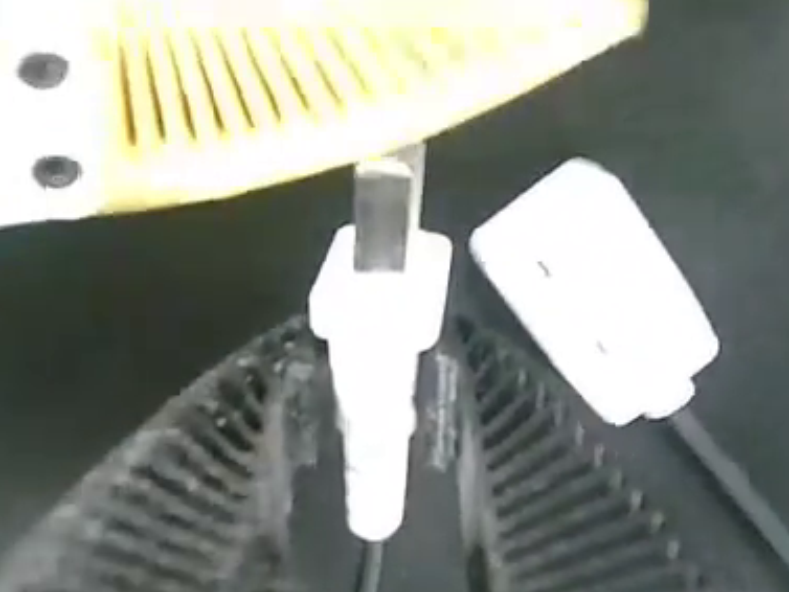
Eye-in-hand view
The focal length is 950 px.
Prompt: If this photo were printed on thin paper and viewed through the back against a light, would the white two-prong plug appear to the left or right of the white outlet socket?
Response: right

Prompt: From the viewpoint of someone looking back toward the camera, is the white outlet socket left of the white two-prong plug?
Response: yes

